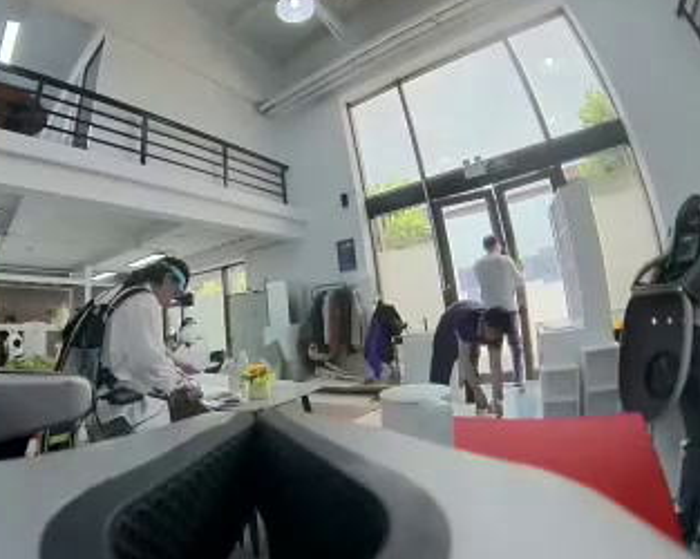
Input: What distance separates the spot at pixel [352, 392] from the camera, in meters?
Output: 3.471 m.
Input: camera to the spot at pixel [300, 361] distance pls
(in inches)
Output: 158.8 in.
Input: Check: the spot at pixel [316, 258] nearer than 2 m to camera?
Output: No.
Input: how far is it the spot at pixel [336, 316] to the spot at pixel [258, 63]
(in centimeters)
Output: 368.1 cm.
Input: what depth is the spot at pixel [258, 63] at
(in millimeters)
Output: 4123 mm.
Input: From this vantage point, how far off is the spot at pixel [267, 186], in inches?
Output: 167.3 in.
